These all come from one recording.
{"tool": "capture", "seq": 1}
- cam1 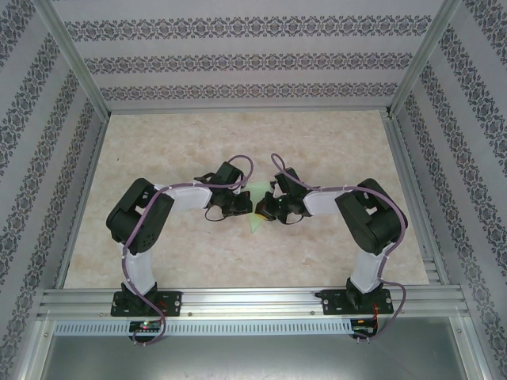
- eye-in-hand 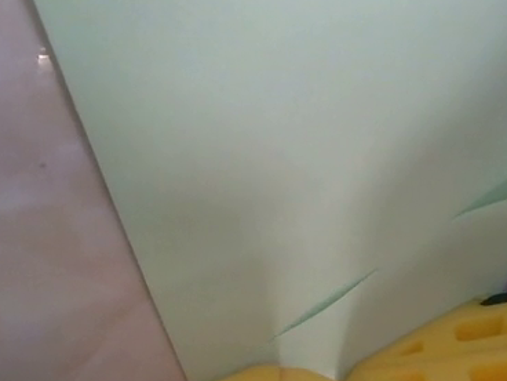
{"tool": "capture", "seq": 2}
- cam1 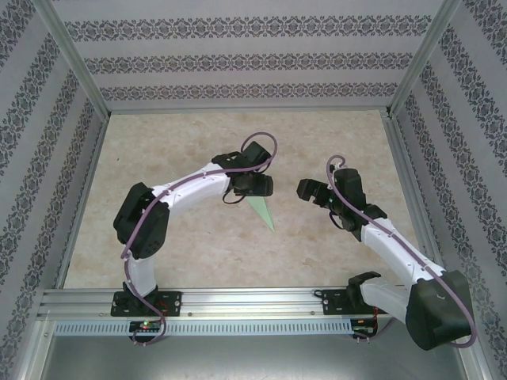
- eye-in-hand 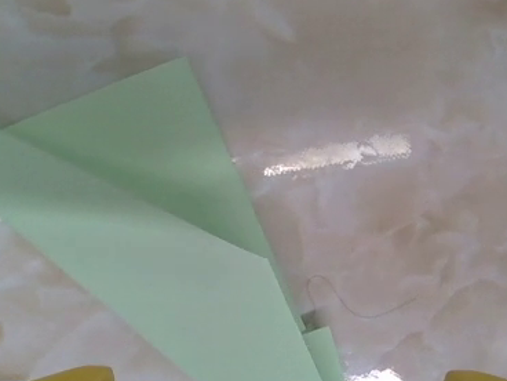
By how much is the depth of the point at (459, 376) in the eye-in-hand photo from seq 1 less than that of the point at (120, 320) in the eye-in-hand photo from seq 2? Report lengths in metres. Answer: 0.086 m
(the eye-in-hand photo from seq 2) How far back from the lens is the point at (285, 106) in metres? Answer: Approx. 0.178 m
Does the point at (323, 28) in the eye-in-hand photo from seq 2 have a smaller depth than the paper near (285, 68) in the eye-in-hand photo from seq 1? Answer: No
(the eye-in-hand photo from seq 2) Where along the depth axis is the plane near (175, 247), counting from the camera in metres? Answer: Approx. 0.174 m
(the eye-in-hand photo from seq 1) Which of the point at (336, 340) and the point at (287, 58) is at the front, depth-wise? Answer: The point at (287, 58)
